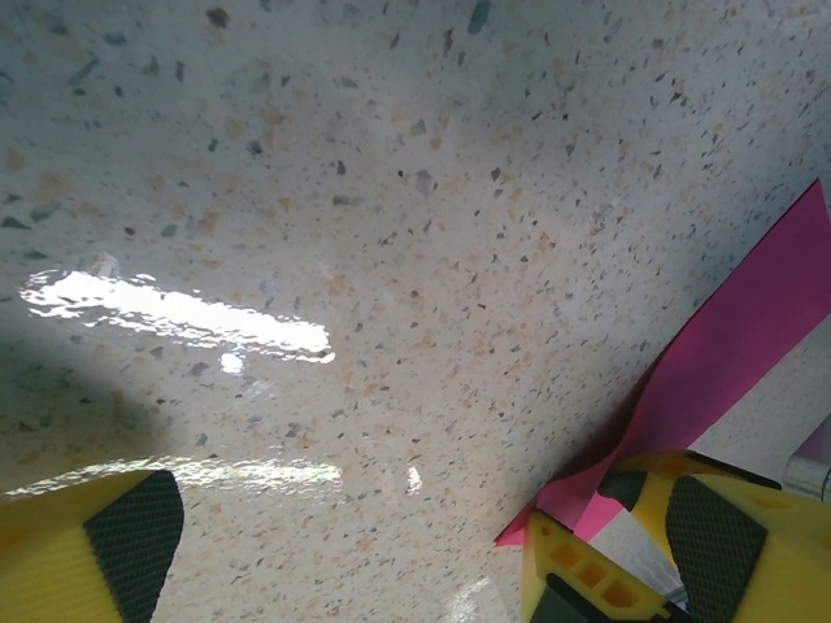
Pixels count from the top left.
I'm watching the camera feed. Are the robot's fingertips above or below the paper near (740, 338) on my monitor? below
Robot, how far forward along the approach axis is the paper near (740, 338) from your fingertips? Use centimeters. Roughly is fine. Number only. 13
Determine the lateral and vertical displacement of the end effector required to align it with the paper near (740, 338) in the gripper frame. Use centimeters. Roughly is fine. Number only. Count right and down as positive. 14, 4
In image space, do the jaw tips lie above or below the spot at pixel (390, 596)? above
